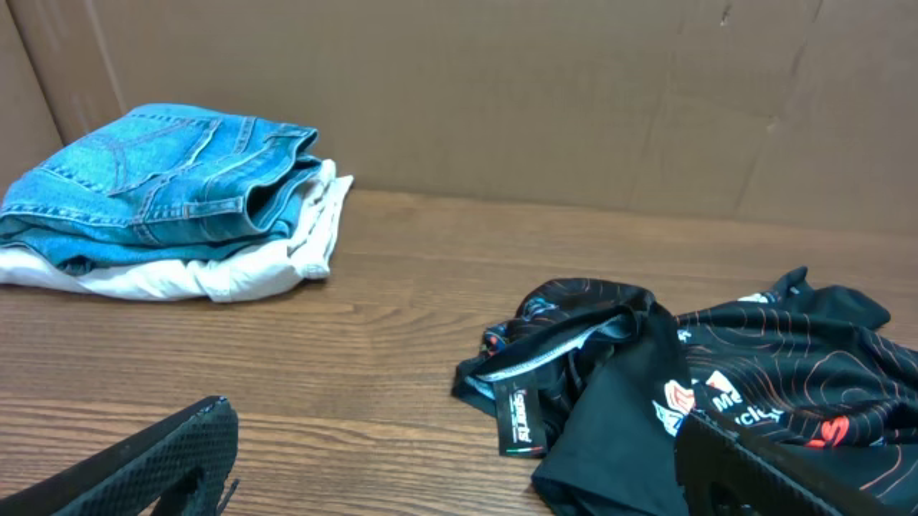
Input: Which side of the frame should the arm head for if it wants to avoid the cloth @ (263,271): left or right? Format: JSON
Output: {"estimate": "right"}
Input: If I flick the cloth @ (263,271) sideways toward whichever left-or-right border of the image is farthest, does it go right or left? Format: JSON
Output: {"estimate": "right"}
Input: If this photo were placed immediately to the left of another photo, would the fabric @ (779,360) be closer to the join than to this photo's outer edge? Format: JSON
Output: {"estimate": "yes"}
Input: Suppose the image is cut in two down the middle and only the left piece is saved. Is the part of the fabric @ (779,360) in the saved piece? Format: JSON
Output: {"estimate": "no"}
